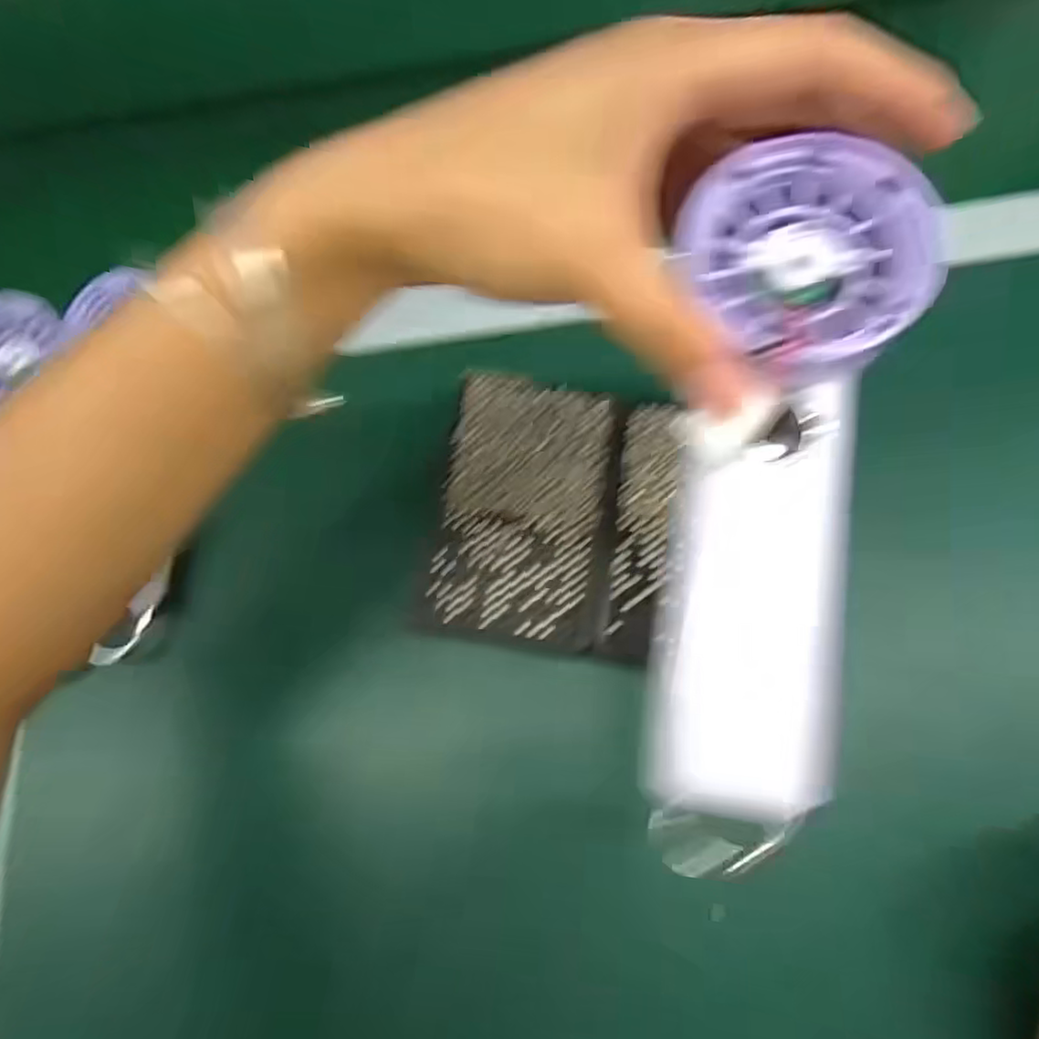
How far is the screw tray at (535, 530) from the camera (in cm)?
33.6
